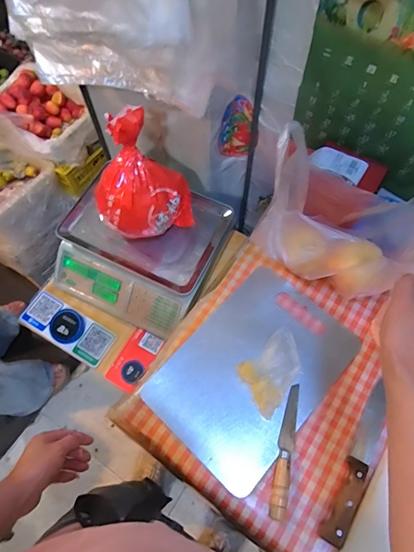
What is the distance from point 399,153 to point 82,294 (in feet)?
2.371

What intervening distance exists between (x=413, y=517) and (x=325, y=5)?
0.670 m

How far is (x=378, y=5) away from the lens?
54.3 centimetres

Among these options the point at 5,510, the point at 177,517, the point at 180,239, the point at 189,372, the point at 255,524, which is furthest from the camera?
the point at 177,517

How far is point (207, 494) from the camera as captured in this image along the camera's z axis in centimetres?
59.2

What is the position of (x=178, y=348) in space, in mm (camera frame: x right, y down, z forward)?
(-51, 131, 685)

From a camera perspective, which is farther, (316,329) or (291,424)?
(316,329)

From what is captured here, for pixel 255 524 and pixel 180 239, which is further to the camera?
pixel 180 239

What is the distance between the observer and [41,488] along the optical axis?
49.1 centimetres

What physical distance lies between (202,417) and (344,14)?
66.9 centimetres

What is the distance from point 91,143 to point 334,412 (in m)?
1.119

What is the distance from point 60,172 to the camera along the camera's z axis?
4.142 feet

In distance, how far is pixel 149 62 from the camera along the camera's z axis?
57.4cm

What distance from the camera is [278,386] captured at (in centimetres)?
62.7

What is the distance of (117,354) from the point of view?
862 millimetres

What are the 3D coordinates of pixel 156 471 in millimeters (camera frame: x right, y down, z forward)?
(-168, 650, 1271)

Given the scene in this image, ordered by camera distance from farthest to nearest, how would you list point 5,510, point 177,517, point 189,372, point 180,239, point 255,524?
point 177,517, point 180,239, point 189,372, point 255,524, point 5,510

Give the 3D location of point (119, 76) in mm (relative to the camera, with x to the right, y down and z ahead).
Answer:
(-153, -349, 668)

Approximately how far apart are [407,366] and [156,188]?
0.516m

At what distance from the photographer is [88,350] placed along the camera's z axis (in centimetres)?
86.6

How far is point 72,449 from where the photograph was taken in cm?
56.1

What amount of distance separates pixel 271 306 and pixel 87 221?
17.94 inches

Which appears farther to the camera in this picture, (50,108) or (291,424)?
(50,108)
